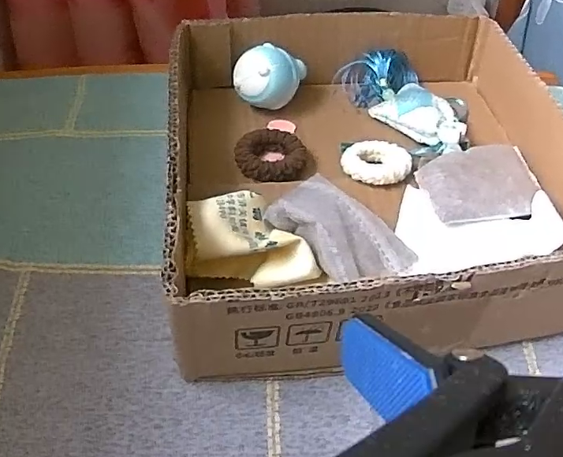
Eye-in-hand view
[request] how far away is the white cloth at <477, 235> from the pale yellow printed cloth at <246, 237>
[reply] Around 0.143 meters.
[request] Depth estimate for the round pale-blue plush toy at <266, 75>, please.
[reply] It's roughly 0.402 meters from the lens.
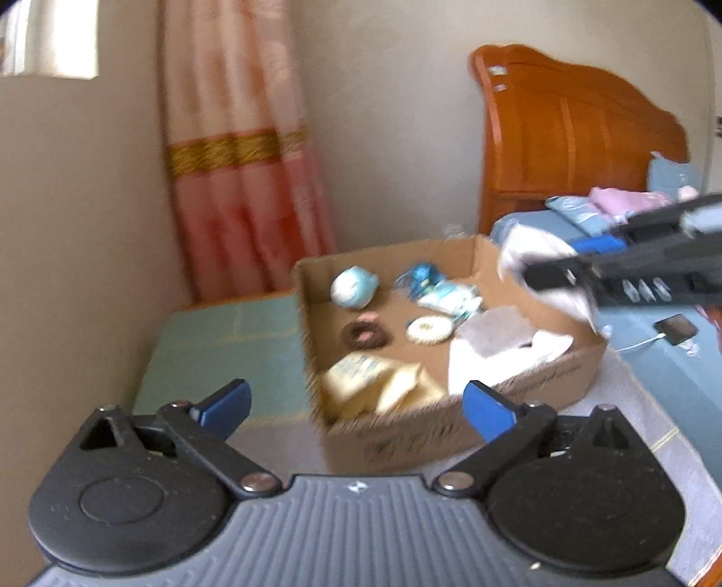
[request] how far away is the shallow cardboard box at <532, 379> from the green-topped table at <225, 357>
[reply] Around 0.315 meters.
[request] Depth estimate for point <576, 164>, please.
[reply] It's roughly 1.007 meters from the lens.
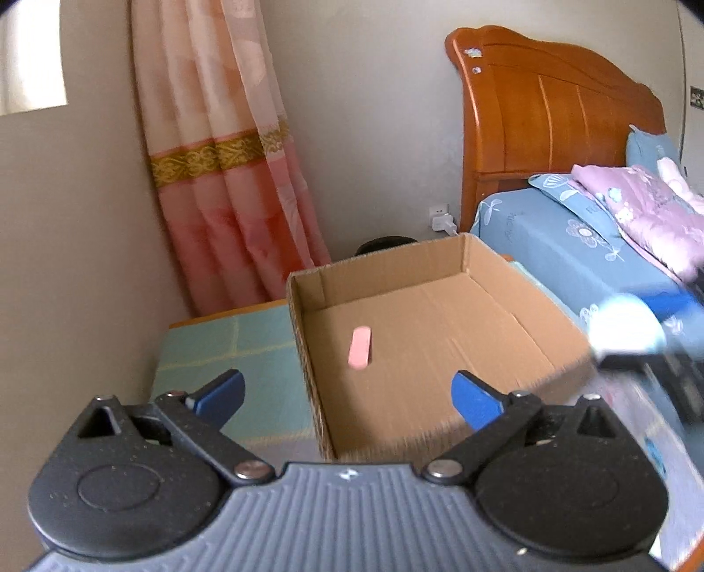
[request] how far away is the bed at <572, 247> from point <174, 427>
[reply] Around 0.945 meters.
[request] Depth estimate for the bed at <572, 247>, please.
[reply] It's roughly 0.734 meters from the lens.
